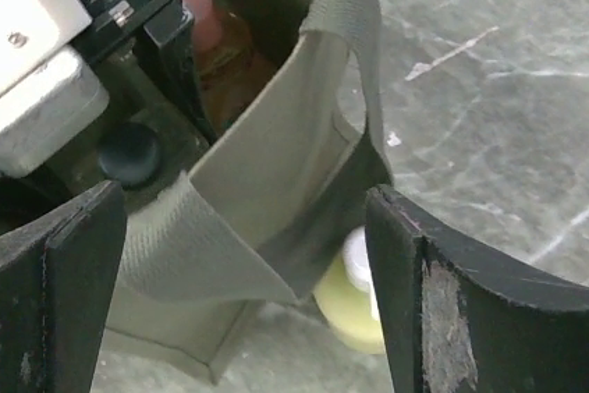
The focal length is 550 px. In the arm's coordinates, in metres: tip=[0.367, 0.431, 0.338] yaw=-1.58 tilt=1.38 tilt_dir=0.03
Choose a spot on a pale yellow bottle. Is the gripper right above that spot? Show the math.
Pale yellow bottle: at (346, 294)
Spot straight below the gripper: (324, 317)
Gap right in the image ≈ 0.014 m
Gap up in the image ≈ 0.010 m
Image right, in the arm's axes = (cos(yaw), sin(yaw)) = (cos(-1.58), sin(-1.58)) = (-0.009, -1.000)
Image up, in the arm's axes = (-sin(yaw), cos(yaw)) = (1.000, -0.009)
Move = gap right × image right + gap up × image up = 0.014 × (-0.009, -1.000) + 0.010 × (1.000, -0.009) = (0.010, -0.014) m
New position = tip + move = (0.367, 0.431) + (0.010, -0.014) = (0.377, 0.417) m
Distance to move = √(0.010² + (-0.014)²) = 0.017 m
Lined up (within 0.02 m)? 0.017 < 0.02, so yes
